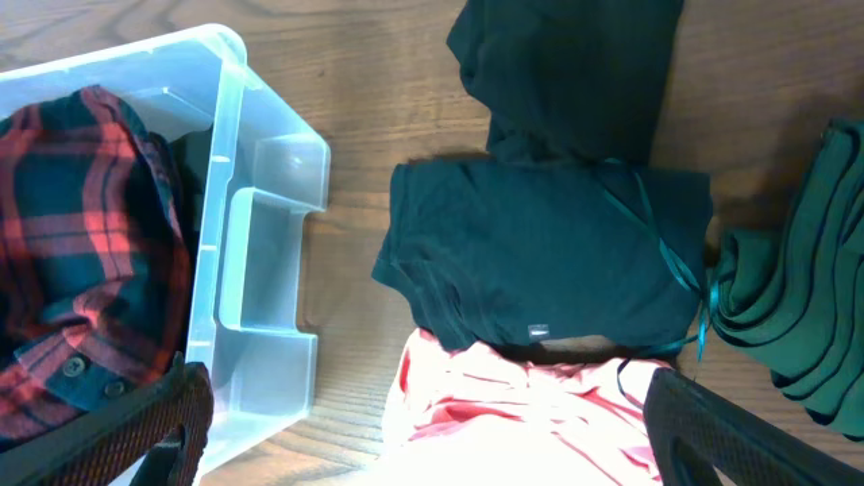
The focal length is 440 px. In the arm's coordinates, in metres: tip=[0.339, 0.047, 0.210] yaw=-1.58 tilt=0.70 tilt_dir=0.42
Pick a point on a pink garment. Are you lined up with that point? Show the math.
Pink garment: at (493, 419)
Spot straight below the gripper: (533, 353)
Error right in the image: about -0.022 m
Error up in the image: about -0.037 m
Image right, in the arm's axes = (cos(yaw), sin(yaw)) = (cos(-1.58), sin(-1.58)) = (-0.009, -1.000)
Image up, in the arm's axes = (-sin(yaw), cos(yaw)) = (1.000, -0.009)
Move = error right * image right + error up * image up = -0.022 * (-0.009, -1.000) + (-0.037) * (1.000, -0.009) = (-0.037, 0.022) m
New position = tip + move = (0.339, 0.047) + (-0.037, 0.022) = (0.302, 0.069) m
Distance to move = sqrt((-0.037)^2 + 0.022^2) = 0.043 m
Lined up (within 0.02 m)? 0.043 >= 0.02, so no
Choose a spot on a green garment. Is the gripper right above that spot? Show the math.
Green garment: at (790, 274)
Spot straight below the gripper: (533, 353)
Error right in the image: about 0.131 m
Error up in the image: about 0.043 m
Image right, in the arm's axes = (cos(yaw), sin(yaw)) = (cos(-1.58), sin(-1.58)) = (-0.009, -1.000)
Image up, in the arm's axes = (-sin(yaw), cos(yaw)) = (1.000, -0.009)
Move = error right * image right + error up * image up = 0.131 * (-0.009, -1.000) + 0.043 * (1.000, -0.009) = (0.042, -0.131) m
New position = tip + move = (0.339, 0.047) + (0.042, -0.131) = (0.381, -0.084) m
Distance to move = sqrt(0.042^2 + (-0.131)^2) = 0.138 m
Lined up (within 0.02 m)? 0.138 >= 0.02, so no
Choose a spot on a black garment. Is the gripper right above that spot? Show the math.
Black garment: at (562, 58)
Spot straight below the gripper: (533, 353)
Error right in the image: about 0.029 m
Error up in the image: about 0.174 m
Image right, in the arm's axes = (cos(yaw), sin(yaw)) = (cos(-1.58), sin(-1.58)) = (-0.009, -1.000)
Image up, in the arm's axes = (-sin(yaw), cos(yaw)) = (1.000, -0.009)
Move = error right * image right + error up * image up = 0.029 * (-0.009, -1.000) + 0.174 * (1.000, -0.009) = (0.174, -0.031) m
New position = tip + move = (0.339, 0.047) + (0.174, -0.031) = (0.513, 0.016) m
Distance to move = sqrt(0.174^2 + (-0.031)^2) = 0.177 m
Lined up (within 0.02 m)? 0.177 >= 0.02, so no
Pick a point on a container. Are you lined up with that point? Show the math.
Container: at (178, 73)
Spot straight below the gripper: (533, 353)
Error right in the image: about -0.198 m
Error up in the image: about 0.171 m
Image right, in the arm's axes = (cos(yaw), sin(yaw)) = (cos(-1.58), sin(-1.58)) = (-0.009, -1.000)
Image up, in the arm's axes = (-sin(yaw), cos(yaw)) = (1.000, -0.009)
Move = error right * image right + error up * image up = -0.198 * (-0.009, -1.000) + 0.171 * (1.000, -0.009) = (0.173, 0.196) m
New position = tip + move = (0.339, 0.047) + (0.173, 0.196) = (0.512, 0.243) m
Distance to move = sqrt(0.173^2 + 0.196^2) = 0.261 m
Lined up (within 0.02 m)? 0.261 >= 0.02, so no
